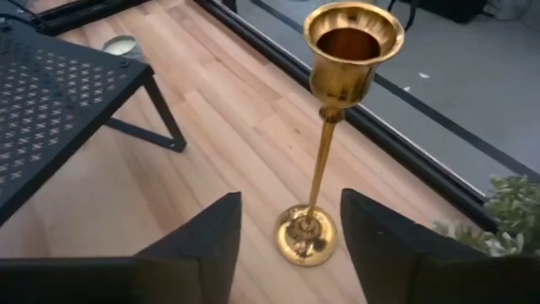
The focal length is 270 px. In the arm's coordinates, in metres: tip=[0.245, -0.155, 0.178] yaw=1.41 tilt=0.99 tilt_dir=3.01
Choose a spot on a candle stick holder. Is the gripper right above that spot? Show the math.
Candle stick holder: at (353, 32)
Going straight down, the gripper lands at: (289, 290)
Offset right in the picture ~ 0.023 m
Offset up in the picture ~ 0.044 m
Picture right, in the arm's axes = (cos(yaw), sin(yaw)) = (cos(1.41), sin(1.41)) = (0.160, 0.987)
Picture up, in the arm's axes = (-sin(yaw), cos(yaw)) = (-0.987, 0.160)
Move = offset right * picture right + offset up * picture up = 0.023 * (0.160, 0.987) + 0.044 * (-0.987, 0.160) = (-0.040, 0.030) m
Target = tip + move = (0.245, -0.155) + (-0.040, 0.030) = (0.205, -0.125) m
Distance to move = sqrt((-0.040)**2 + 0.030**2) = 0.050 m
Lined up (within 0.02 m)? 0.050 >= 0.02, so no
